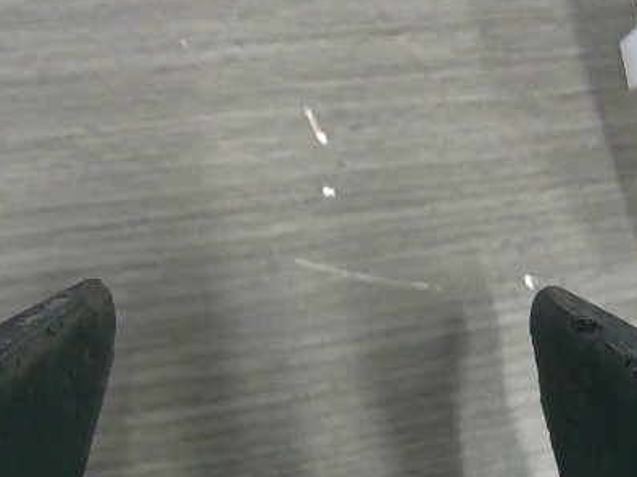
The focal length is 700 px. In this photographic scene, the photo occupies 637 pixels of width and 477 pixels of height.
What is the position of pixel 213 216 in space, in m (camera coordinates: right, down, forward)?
(-0.025, -0.005, 0.171)

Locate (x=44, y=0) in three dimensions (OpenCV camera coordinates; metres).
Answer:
(-0.071, -0.061, 0.179)

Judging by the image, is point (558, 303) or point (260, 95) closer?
point (558, 303)

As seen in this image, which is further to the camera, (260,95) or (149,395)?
(260,95)

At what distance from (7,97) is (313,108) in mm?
76

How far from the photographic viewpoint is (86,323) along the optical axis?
13.2cm

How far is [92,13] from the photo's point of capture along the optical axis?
17.9cm

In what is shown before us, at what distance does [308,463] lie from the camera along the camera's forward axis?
0.523ft

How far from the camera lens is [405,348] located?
0.168m

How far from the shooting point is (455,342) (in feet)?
0.558

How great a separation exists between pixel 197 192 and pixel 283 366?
0.047 meters

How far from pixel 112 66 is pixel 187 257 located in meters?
0.053

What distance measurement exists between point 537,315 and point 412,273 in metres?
0.036

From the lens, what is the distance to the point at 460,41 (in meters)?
0.190

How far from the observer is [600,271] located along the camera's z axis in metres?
0.179

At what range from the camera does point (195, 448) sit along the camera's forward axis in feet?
0.516

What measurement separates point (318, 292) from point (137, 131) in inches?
2.36

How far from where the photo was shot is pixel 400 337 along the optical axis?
0.169 meters

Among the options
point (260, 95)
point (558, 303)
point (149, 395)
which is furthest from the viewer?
point (260, 95)

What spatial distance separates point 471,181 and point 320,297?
0.050m

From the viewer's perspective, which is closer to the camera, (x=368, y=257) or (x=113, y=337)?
(x=113, y=337)

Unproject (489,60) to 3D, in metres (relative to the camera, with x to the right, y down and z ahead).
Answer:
(0.047, -0.049, 0.190)

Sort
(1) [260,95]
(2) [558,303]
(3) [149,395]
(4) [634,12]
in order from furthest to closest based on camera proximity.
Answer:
(4) [634,12], (1) [260,95], (3) [149,395], (2) [558,303]
